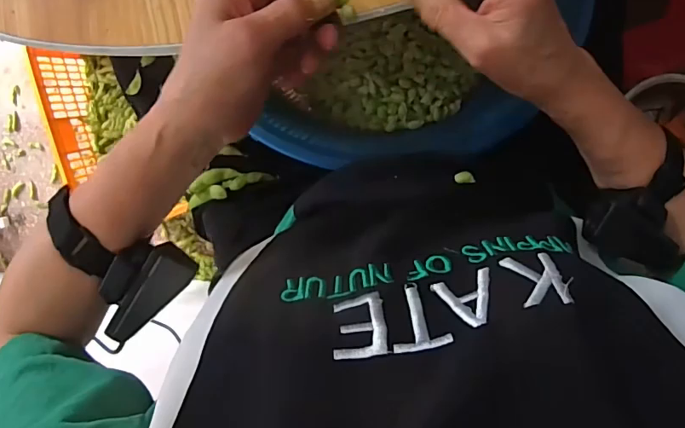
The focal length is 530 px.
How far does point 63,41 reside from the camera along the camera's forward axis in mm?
354

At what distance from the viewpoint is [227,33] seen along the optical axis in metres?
0.246

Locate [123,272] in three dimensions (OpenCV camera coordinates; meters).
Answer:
(-0.130, 0.037, 0.293)

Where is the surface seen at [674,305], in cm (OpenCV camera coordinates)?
(17.2, 5.2, 23.1)

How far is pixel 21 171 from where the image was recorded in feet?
4.124

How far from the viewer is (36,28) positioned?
0.353 metres

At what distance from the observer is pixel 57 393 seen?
0.242 meters

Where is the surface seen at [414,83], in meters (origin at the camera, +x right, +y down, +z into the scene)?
(0.078, -0.140, 0.550)

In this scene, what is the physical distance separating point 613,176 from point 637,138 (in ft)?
0.106

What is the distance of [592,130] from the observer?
29.1cm

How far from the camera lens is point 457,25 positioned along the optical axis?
266mm

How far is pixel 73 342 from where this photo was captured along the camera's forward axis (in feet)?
0.977

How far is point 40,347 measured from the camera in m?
0.283
